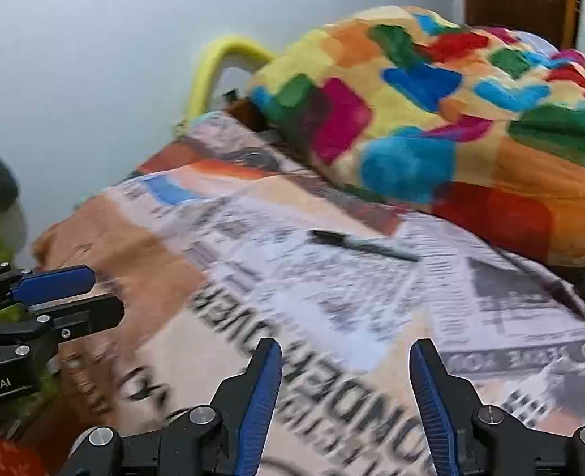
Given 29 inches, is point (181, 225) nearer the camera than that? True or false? True.
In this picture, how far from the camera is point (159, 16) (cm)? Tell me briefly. Point (159, 16) sits 99.9 centimeters from the camera.
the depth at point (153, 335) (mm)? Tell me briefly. Point (153, 335) lies at roughly 371 millimeters from the camera.
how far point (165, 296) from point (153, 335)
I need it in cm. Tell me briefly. In the real scene, point (165, 296) and point (153, 335) are separated by 5.6 centimeters, point to point.
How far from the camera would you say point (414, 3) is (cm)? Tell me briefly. Relative to the camera, point (414, 3) sits at a depth of 180.8 centimeters.
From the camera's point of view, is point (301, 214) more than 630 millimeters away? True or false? False.
